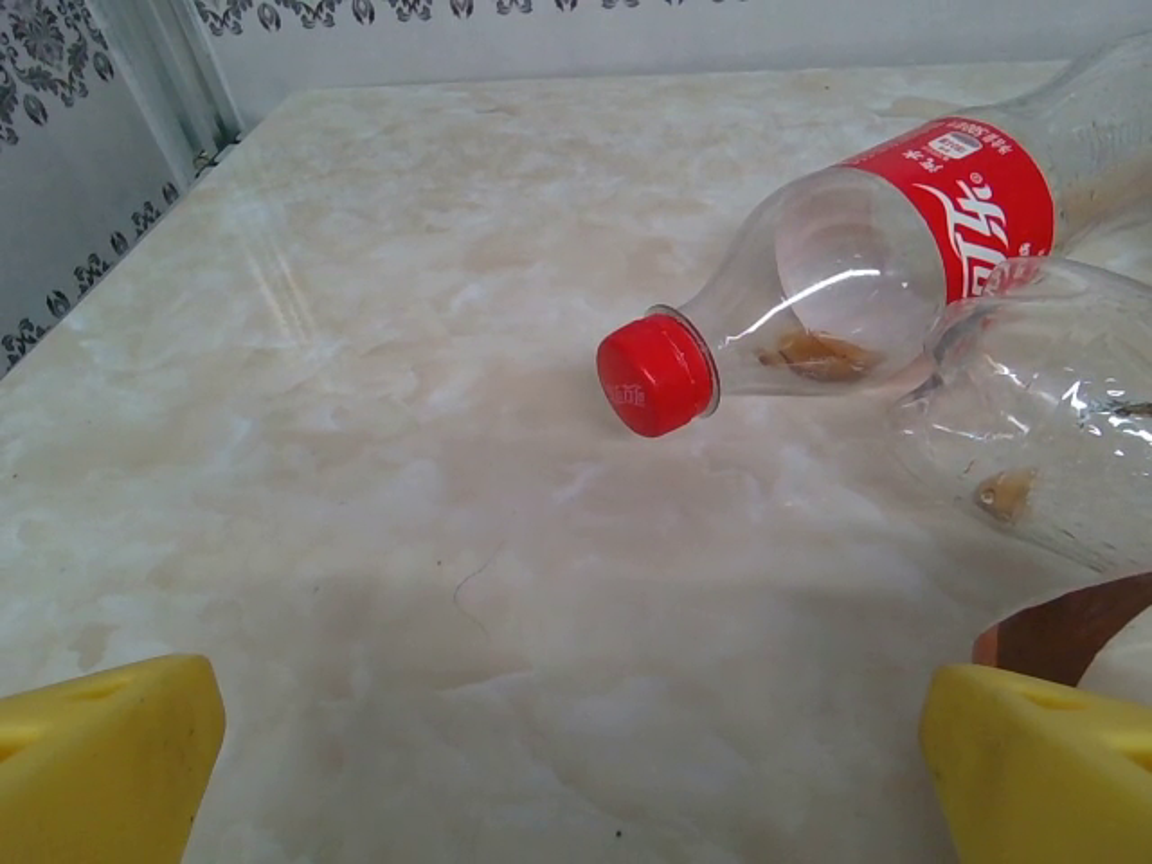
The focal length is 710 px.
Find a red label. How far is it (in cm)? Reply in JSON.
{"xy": [974, 184], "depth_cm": 18.6}
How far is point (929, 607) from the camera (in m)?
0.168
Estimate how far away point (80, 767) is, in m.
0.069
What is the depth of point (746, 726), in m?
0.153
